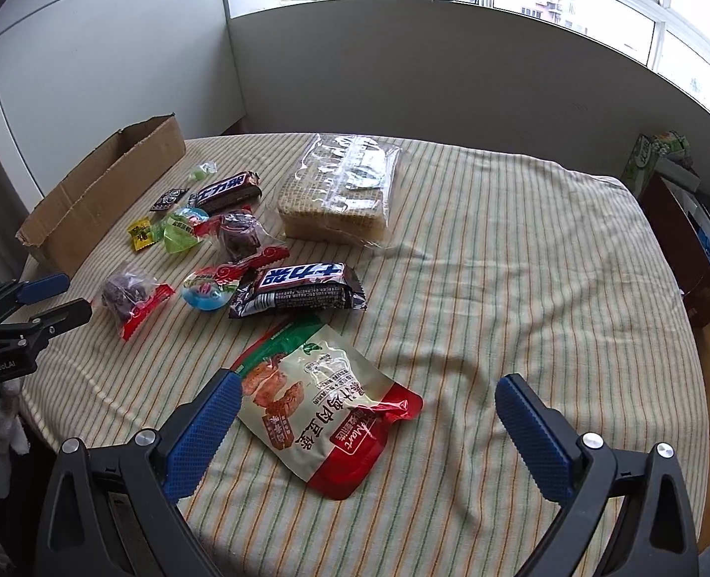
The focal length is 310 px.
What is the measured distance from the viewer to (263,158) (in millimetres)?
324

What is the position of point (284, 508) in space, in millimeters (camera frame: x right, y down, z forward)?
(-37, 111, 123)

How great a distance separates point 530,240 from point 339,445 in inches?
8.28

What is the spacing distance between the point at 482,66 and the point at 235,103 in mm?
661

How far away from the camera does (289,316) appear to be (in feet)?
0.631

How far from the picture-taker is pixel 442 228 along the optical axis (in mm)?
236

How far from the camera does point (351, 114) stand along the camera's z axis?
28.01 inches

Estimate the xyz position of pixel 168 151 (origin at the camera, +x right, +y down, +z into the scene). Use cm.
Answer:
(-25.4, -18.4, 32.8)

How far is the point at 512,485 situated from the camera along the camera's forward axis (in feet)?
0.393

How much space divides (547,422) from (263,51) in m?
0.899

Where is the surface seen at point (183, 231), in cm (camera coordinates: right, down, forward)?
(-14.9, -4.9, 23.4)

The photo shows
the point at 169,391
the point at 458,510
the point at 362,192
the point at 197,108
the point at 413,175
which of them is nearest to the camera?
the point at 458,510

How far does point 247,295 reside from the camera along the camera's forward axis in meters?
0.193

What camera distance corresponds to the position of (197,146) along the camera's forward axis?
369mm

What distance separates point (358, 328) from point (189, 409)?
0.120 m

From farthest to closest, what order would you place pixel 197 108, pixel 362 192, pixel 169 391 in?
pixel 197 108, pixel 362 192, pixel 169 391

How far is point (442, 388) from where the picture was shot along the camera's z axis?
156 millimetres

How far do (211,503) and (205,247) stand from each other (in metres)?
0.201

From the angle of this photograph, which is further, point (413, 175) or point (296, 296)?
point (413, 175)

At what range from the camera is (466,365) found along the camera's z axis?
16.2 centimetres

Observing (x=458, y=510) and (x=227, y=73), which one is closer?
(x=458, y=510)

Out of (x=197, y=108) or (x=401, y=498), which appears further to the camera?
(x=197, y=108)

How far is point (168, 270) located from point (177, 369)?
0.325 ft
